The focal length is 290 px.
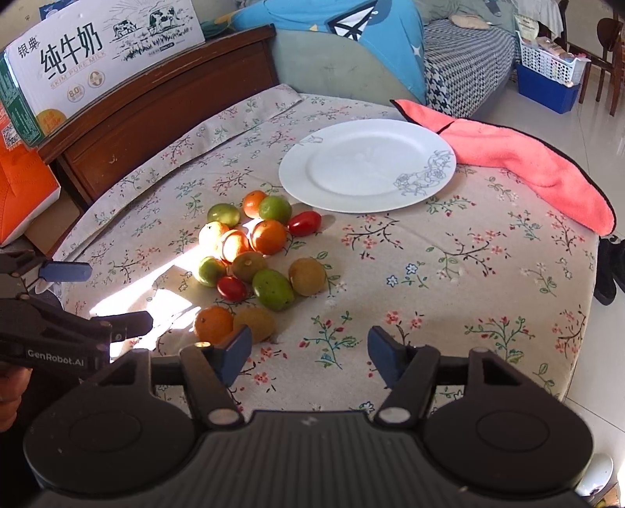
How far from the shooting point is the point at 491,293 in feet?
0.639

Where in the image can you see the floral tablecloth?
(449, 281)

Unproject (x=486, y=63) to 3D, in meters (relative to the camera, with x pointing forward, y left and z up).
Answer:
(0.691, -0.623, 0.698)

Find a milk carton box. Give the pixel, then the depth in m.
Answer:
(98, 59), 0.288 m

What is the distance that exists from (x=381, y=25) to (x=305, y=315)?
447 mm

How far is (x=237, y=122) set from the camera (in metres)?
0.470

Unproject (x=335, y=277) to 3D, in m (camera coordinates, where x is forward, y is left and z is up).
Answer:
(0.235, -0.022, -0.011)

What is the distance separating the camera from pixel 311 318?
21.6cm

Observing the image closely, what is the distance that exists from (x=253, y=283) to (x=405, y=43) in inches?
16.81

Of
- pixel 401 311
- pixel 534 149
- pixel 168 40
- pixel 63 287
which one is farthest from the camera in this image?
pixel 168 40

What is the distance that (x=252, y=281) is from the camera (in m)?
0.235

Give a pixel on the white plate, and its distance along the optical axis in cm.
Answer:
[344,176], 31.3 cm

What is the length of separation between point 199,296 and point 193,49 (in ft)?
1.523

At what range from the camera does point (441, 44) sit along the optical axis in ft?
2.066

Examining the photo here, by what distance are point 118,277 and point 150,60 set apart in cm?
38.2

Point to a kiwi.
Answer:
[256,322]

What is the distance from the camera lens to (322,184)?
309 millimetres

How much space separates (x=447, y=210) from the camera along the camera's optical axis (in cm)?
25.9

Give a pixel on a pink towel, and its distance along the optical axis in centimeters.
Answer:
(539,168), 23.4 centimeters

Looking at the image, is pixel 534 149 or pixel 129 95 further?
pixel 129 95

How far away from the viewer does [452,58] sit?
0.533m

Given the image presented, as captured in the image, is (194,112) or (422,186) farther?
(194,112)

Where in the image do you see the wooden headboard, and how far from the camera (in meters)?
(164, 106), 0.390 meters
